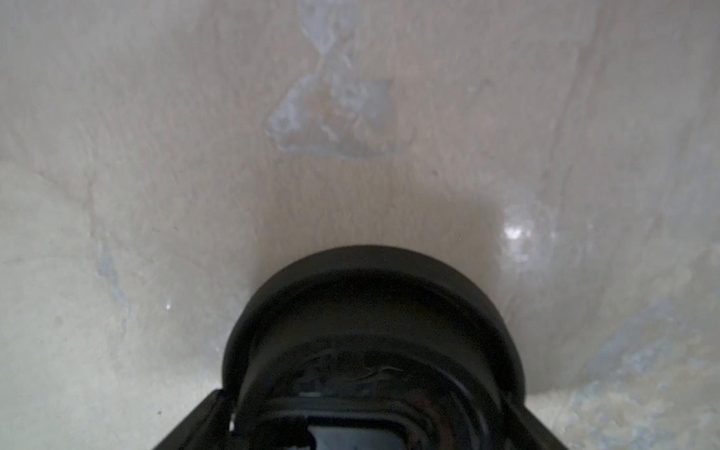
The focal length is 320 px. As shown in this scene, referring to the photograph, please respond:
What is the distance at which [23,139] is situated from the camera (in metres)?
0.09

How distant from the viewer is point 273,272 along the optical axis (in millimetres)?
92

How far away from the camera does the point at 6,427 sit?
0.12m

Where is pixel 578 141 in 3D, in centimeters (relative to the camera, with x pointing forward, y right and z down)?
(7.5, 5.1, -1.8)

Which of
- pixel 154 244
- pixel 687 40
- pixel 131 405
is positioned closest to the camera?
pixel 687 40

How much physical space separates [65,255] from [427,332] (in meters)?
0.11

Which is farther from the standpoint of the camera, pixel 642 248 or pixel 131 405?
pixel 131 405

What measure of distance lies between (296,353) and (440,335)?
0.114 feet

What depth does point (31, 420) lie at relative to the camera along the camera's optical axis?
0.12 m

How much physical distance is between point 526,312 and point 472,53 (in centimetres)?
6.6

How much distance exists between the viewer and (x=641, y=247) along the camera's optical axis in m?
0.08

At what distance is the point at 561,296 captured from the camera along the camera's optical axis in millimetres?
89

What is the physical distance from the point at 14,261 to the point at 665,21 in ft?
0.59

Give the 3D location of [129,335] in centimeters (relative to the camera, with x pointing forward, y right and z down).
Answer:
(10.4, -7.5, 3.4)

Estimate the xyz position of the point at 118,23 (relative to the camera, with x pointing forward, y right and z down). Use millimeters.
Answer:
(74, -56, -43)

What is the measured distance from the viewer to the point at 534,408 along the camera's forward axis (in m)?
0.10

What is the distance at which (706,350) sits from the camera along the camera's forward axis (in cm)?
9.1

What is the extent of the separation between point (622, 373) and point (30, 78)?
17.8cm

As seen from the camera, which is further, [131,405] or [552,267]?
[131,405]

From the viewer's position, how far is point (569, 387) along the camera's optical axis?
0.10m

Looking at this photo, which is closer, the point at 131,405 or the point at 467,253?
the point at 467,253

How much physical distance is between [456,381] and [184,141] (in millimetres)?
87

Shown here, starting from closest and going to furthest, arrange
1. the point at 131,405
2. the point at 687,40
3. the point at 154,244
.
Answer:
the point at 687,40
the point at 154,244
the point at 131,405
